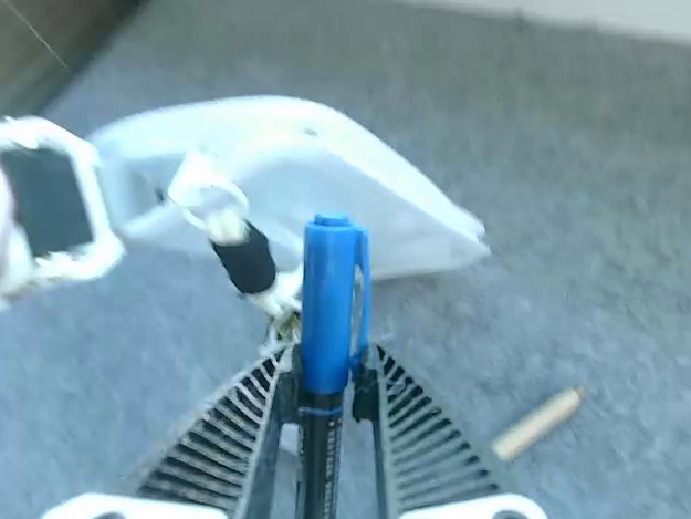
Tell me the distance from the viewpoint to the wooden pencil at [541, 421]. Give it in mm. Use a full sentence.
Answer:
The wooden pencil at [541, 421] has a depth from the camera of 287 mm.
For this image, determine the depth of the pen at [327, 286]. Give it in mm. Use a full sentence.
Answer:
The camera is separated from the pen at [327, 286] by 123 mm.
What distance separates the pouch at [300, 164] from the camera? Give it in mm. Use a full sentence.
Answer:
The camera is separated from the pouch at [300, 164] by 205 mm.
